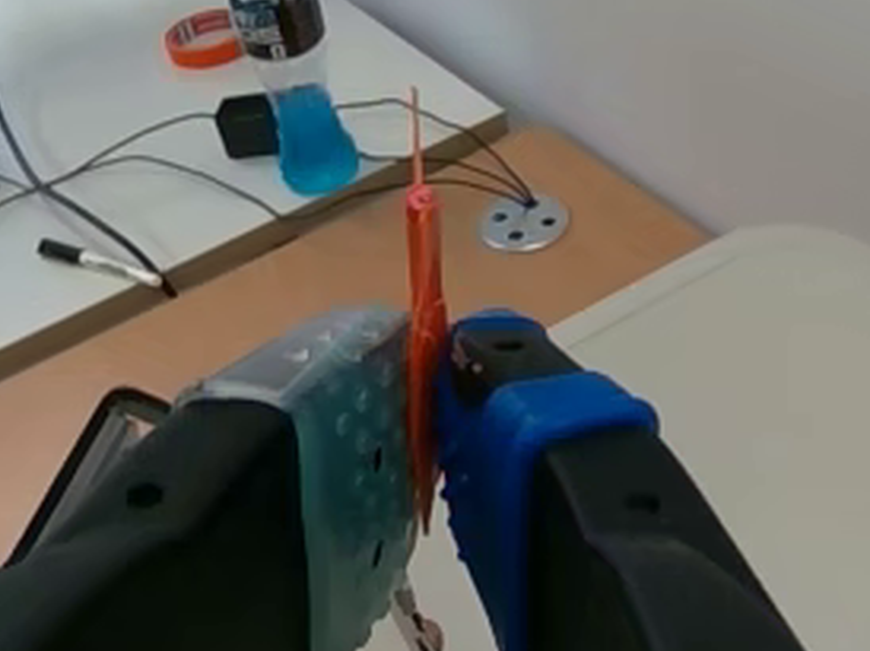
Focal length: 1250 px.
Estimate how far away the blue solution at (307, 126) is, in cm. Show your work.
Actual size: about 9.5 cm
Edge pixels: (294, 87), (328, 189)
Apparent size = sqrt((328 - 294)^2 + (189 - 87)^2) = 108 px
Depth = focal length * actual size / apparent size = 1250 * 9.5 / 108 = 110.0 cm
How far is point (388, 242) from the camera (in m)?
1.03
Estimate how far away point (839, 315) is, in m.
0.58
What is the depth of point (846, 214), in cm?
83.2
